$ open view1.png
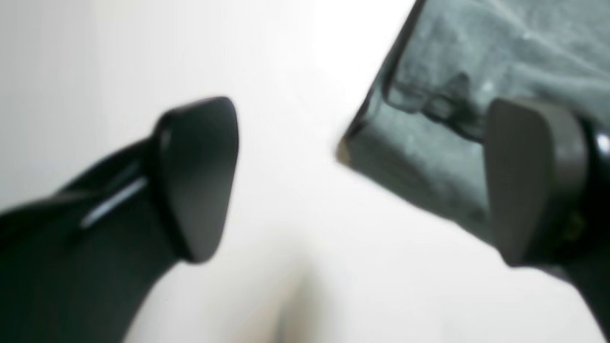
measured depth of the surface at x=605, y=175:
6.1 cm
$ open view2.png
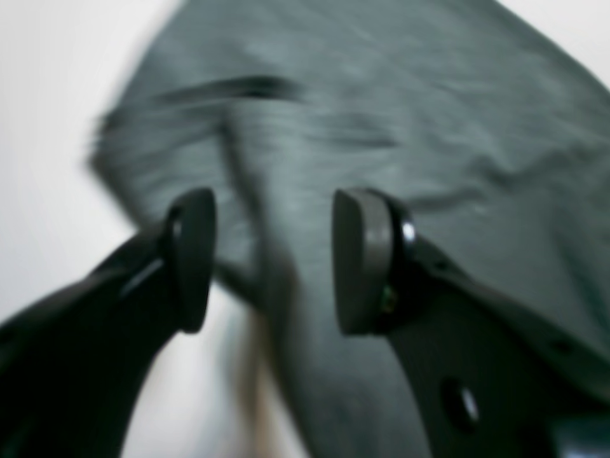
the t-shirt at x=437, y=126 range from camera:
21.8 cm
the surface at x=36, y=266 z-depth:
13.4 cm
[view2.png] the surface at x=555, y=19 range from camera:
28.8 cm
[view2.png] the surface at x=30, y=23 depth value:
15.2 cm
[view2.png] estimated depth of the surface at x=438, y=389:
7.9 cm
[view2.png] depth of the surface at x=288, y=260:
17.0 cm
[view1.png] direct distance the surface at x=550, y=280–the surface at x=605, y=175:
16.0 cm
